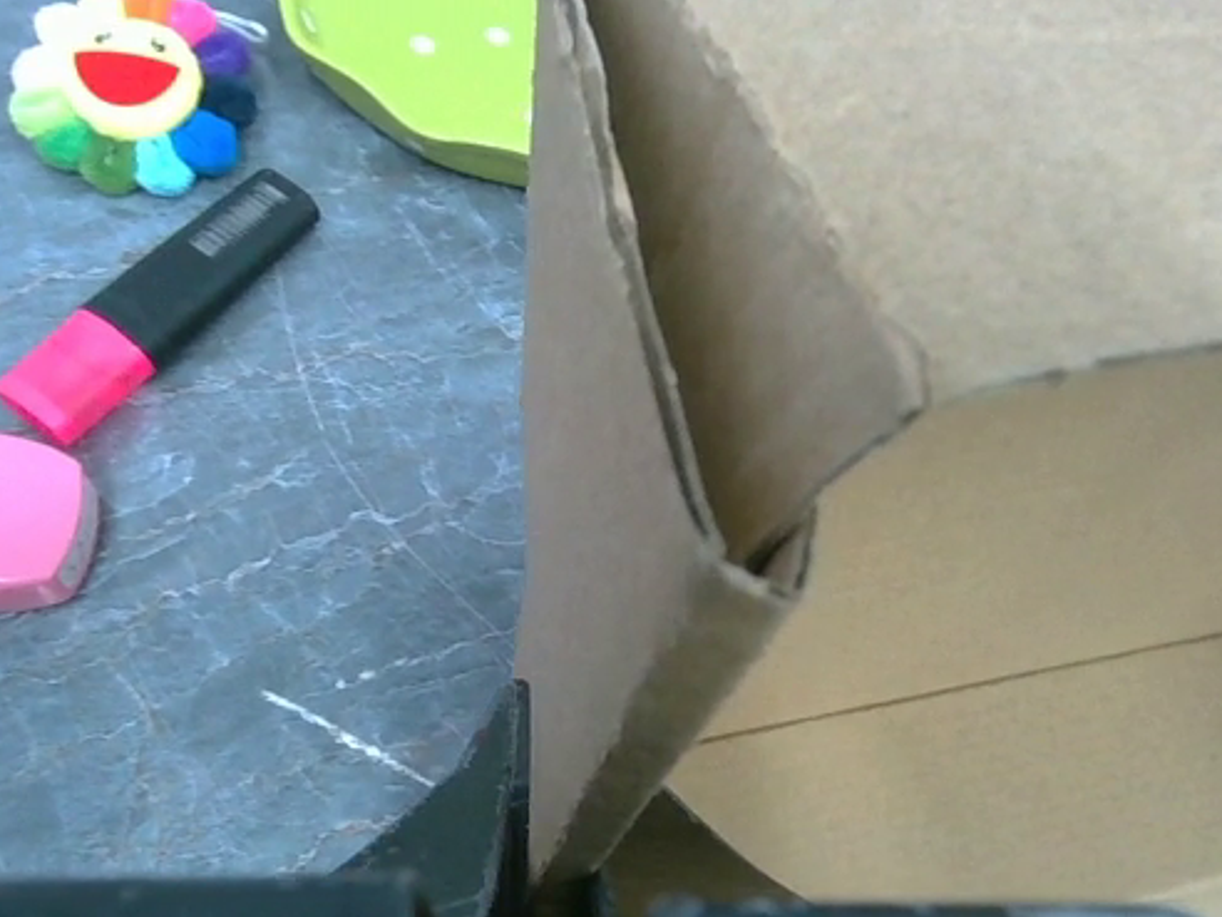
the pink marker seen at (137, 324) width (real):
1 inch.
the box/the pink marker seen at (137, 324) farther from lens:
The pink marker.
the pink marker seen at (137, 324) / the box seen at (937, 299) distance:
10 inches.
